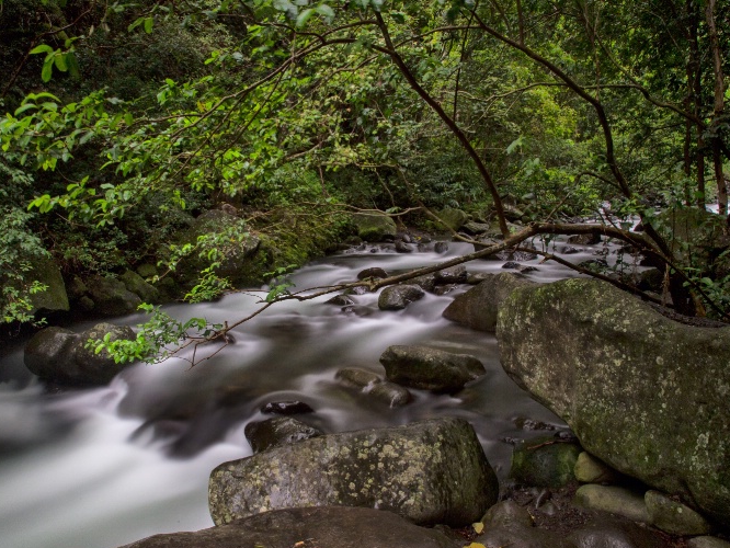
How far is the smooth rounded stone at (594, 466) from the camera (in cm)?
374.4
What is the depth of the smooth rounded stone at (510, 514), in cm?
354.3
